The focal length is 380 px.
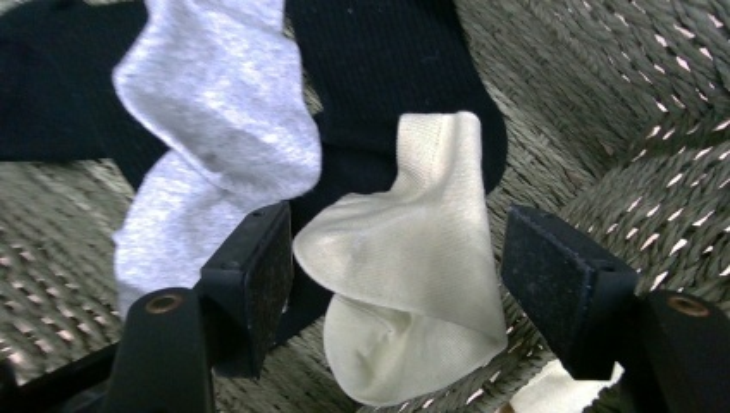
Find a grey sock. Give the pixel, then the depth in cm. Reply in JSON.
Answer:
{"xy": [214, 110], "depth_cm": 15.5}

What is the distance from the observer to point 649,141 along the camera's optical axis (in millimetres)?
160

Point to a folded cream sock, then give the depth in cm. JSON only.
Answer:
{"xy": [417, 250], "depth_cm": 13.2}

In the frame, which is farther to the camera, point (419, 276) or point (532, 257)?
point (419, 276)

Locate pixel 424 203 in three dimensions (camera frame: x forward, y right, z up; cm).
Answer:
(14.4, 2.3, 0.1)

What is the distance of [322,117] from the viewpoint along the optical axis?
17.2cm

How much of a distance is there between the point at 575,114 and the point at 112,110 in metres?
0.214

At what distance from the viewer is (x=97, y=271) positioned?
20.0 centimetres

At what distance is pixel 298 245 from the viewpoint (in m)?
0.132

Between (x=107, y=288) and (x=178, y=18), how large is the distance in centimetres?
14.7

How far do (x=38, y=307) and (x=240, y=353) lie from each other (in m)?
0.157

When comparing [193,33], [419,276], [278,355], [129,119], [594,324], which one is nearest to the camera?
[594,324]

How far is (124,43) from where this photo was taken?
6.52 inches

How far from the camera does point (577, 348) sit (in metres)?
0.071

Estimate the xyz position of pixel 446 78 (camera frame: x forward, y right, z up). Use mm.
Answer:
(168, 37, 58)

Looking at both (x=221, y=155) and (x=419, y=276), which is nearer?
(x=419, y=276)

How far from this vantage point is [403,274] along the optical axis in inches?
5.07

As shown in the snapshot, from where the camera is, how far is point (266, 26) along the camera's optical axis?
167 millimetres

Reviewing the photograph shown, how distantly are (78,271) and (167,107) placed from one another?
120 mm

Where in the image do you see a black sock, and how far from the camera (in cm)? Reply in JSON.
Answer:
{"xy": [388, 59], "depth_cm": 16.8}
